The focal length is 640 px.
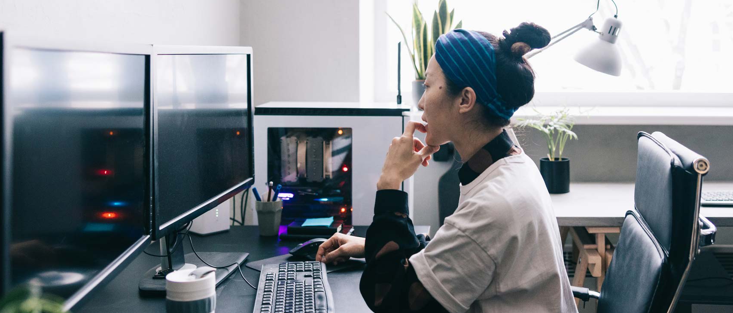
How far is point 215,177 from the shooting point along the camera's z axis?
1405 millimetres

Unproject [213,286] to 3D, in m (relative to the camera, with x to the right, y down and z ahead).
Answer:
(-0.22, 0.19, 0.91)

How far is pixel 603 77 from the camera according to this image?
9.58 feet

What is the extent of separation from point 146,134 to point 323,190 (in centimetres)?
85

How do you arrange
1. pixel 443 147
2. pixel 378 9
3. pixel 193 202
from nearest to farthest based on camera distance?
pixel 193 202
pixel 443 147
pixel 378 9

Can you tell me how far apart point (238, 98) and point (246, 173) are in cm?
20

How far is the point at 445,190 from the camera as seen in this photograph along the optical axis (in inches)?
90.1

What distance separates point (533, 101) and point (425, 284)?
1933mm

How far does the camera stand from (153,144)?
43.6 inches

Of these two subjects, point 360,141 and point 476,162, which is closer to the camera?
point 476,162

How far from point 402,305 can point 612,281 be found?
556 mm

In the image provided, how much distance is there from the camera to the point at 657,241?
3.86 feet

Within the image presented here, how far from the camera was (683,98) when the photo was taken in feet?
9.45

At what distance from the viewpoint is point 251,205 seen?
2019mm

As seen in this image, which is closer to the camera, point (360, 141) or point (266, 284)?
point (266, 284)

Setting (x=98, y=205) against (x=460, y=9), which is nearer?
(x=98, y=205)

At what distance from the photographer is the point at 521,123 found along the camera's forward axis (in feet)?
7.61

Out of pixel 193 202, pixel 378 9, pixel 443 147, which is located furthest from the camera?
pixel 378 9

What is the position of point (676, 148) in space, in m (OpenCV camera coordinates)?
(0.57, -0.01, 1.20)

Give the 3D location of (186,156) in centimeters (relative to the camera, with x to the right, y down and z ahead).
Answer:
(-36, 0, 126)

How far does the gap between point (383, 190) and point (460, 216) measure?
206 millimetres

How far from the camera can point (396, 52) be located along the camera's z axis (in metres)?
2.90

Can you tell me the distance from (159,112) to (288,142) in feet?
2.57
